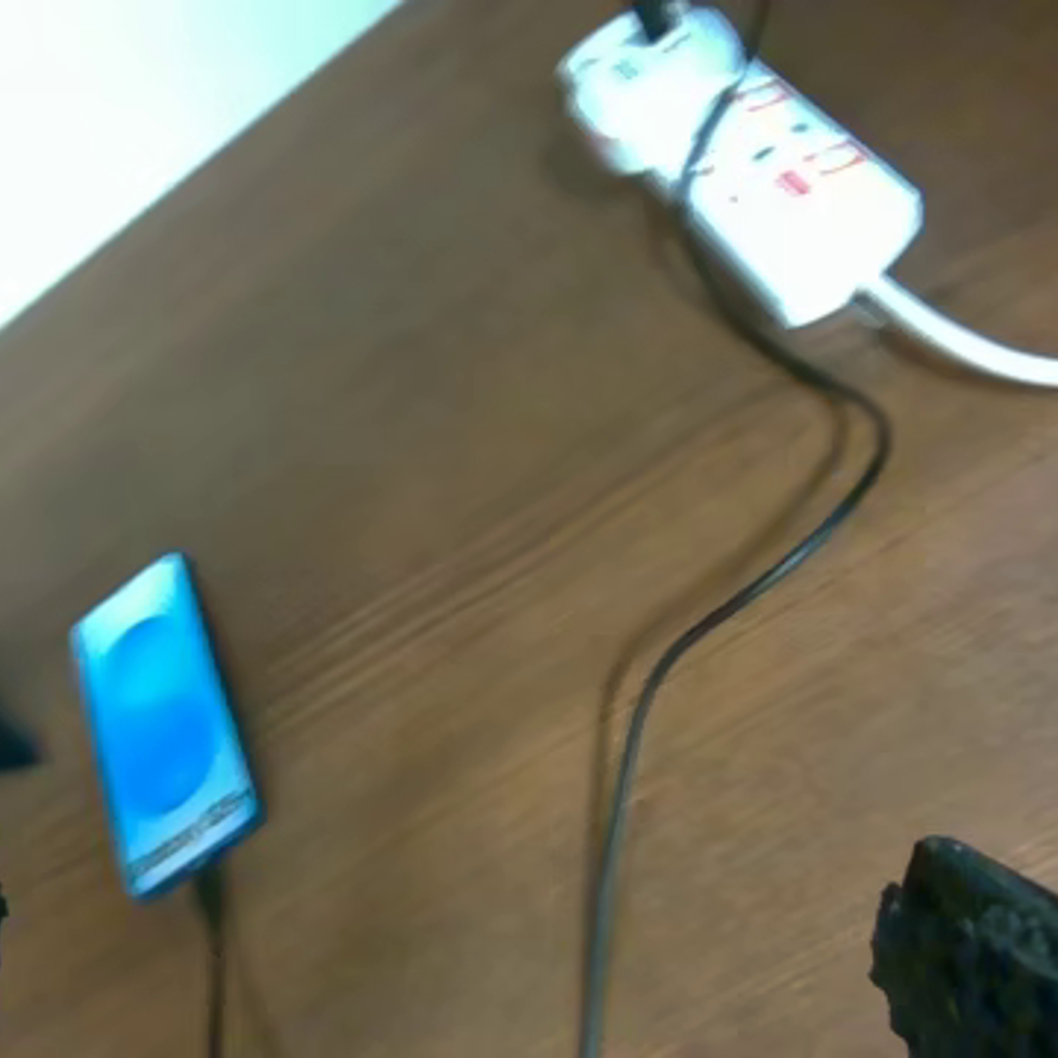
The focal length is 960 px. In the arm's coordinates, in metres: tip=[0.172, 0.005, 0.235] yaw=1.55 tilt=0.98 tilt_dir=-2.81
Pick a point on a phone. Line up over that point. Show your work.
Phone: at (171, 753)
Going straight down, the gripper lands at: (809, 966)
Gap right in the picture: about -0.260 m
Gap up in the picture: about 0.089 m
Picture right, in the arm's axes = (cos(yaw), sin(yaw)) = (cos(1.55), sin(1.55)) = (0.021, 1.000)
Picture up, in the arm's axes = (-sin(yaw), cos(yaw)) = (-1.000, 0.021)
Move = gap right * picture right + gap up * picture up = -0.260 * (0.021, 1.000) + 0.089 * (-1.000, 0.021) = (-0.094, -0.258) m
Goal = tip + move = (0.172, 0.005) + (-0.094, -0.258) = (0.078, -0.253) m
Distance to move = sqrt((-0.094)^2 + (-0.258)^2) = 0.275 m
Already lined up (within 0.02 m)? 0.275 >= 0.02, so no
